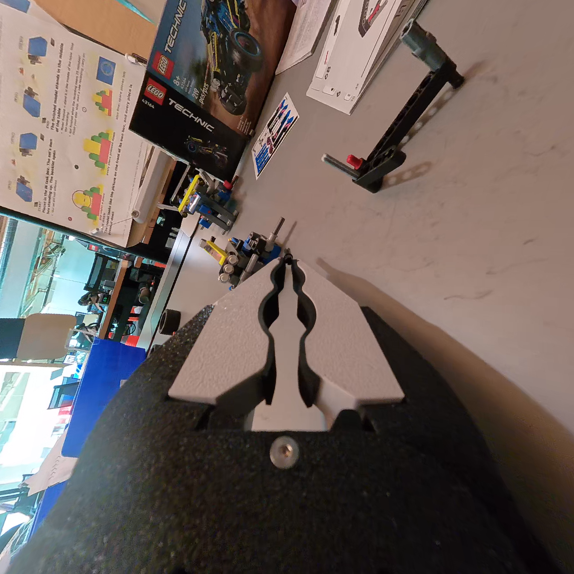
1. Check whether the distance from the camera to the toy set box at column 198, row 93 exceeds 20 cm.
yes
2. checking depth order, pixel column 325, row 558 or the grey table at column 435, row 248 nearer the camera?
pixel column 325, row 558
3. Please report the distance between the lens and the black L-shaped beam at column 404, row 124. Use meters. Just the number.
0.132
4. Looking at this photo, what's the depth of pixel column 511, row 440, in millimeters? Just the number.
78
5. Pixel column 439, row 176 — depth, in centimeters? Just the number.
11.9
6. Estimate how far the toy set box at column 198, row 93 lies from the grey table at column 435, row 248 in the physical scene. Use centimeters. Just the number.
35.9
